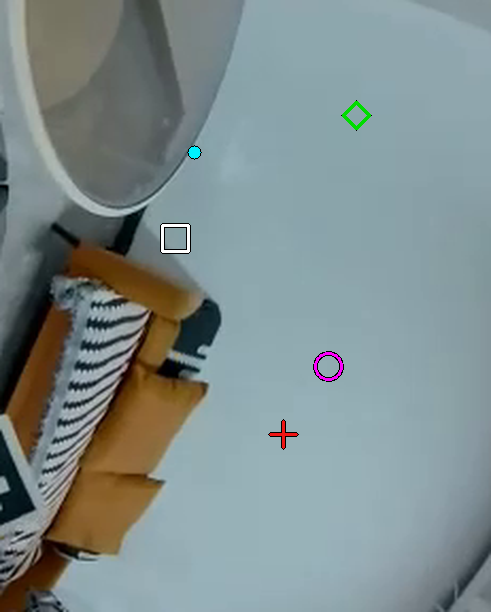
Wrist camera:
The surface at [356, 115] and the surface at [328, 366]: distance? 1.13 metres
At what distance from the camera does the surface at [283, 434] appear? 1.68 metres
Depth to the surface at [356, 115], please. 1.05 metres
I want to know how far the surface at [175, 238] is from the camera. 1.59 metres
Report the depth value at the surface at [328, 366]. 1.67 metres
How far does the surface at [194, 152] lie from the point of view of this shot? 1.55 metres
